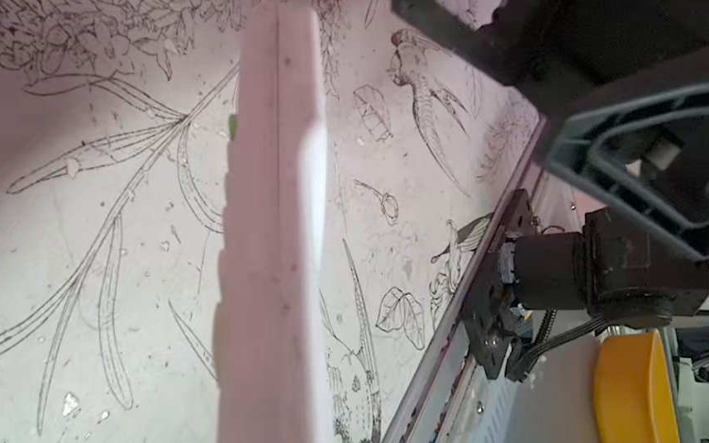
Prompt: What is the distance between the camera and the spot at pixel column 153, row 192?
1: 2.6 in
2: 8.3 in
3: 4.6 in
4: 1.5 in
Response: 2

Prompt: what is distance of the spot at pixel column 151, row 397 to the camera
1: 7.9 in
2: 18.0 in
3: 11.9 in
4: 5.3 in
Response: 1

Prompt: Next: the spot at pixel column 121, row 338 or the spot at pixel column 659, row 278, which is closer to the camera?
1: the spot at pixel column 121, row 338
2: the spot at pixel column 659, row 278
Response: 1

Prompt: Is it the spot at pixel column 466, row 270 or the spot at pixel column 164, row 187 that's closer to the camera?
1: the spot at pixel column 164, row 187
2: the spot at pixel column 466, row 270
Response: 1

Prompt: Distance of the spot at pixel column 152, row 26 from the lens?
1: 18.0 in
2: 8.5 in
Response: 2

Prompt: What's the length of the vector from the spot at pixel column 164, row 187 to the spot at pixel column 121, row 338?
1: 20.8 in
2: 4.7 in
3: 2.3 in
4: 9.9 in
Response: 3

